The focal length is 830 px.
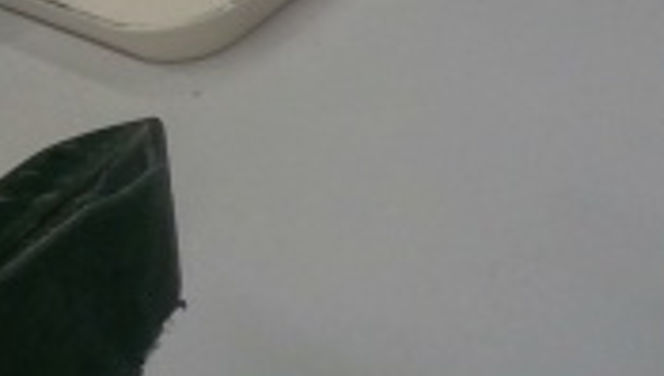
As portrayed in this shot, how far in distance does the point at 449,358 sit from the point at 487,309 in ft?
0.051

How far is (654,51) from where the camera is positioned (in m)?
0.249

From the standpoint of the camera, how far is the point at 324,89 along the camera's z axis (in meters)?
0.264

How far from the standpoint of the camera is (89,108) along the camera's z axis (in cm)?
27.8

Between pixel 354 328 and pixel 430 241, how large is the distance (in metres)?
0.031

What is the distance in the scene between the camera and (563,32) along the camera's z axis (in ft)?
0.869

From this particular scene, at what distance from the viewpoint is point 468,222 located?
0.214m

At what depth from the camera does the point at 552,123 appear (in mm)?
234

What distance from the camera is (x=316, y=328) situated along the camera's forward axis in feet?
0.656

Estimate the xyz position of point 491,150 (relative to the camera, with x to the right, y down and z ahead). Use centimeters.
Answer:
(4.5, -1.1, 23.1)

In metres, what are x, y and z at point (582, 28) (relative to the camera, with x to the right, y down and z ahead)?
(0.083, -0.053, 0.264)

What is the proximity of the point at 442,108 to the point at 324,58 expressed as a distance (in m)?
0.049

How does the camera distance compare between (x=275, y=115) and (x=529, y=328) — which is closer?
(x=529, y=328)

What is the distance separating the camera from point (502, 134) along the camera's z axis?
9.23 inches

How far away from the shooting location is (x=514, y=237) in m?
0.207

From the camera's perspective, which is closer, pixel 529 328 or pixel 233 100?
pixel 529 328

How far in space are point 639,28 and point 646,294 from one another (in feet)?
0.360

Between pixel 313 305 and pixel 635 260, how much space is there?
79mm

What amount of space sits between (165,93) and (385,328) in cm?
12.1

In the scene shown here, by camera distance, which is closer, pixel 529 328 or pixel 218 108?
pixel 529 328

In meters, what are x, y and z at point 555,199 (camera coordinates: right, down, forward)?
(0.059, 0.003, 0.213)
